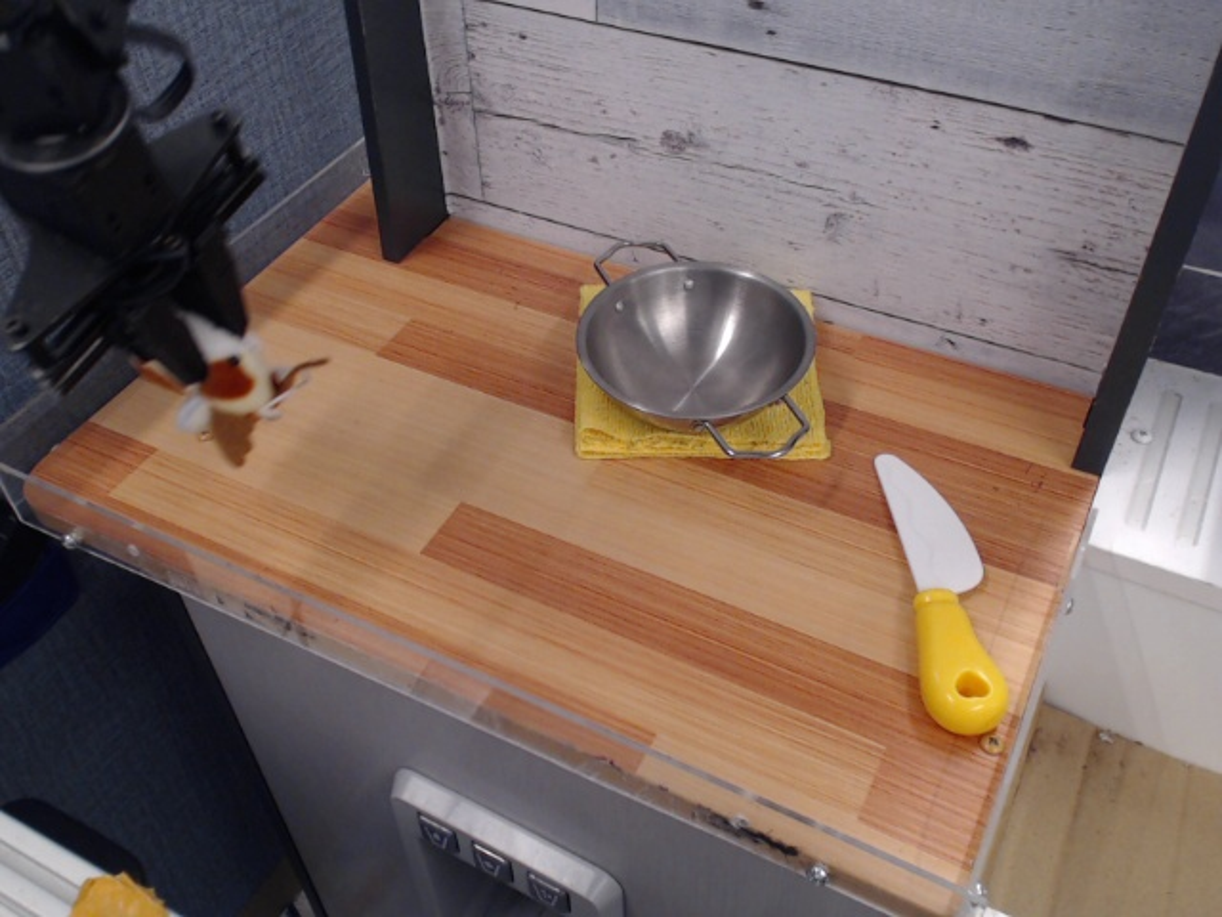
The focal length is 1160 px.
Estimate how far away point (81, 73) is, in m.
0.30
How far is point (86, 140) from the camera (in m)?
0.31
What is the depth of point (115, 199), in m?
0.33
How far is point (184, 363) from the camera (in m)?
0.39
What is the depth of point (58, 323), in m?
0.34
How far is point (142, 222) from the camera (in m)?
0.35
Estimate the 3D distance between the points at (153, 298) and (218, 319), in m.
0.05
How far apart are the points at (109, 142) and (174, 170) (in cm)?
5.3
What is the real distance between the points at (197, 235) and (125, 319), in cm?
3.6
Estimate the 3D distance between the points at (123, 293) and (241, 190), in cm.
5.7
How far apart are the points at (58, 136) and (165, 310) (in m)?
0.07
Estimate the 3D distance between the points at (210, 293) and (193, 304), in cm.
2.2
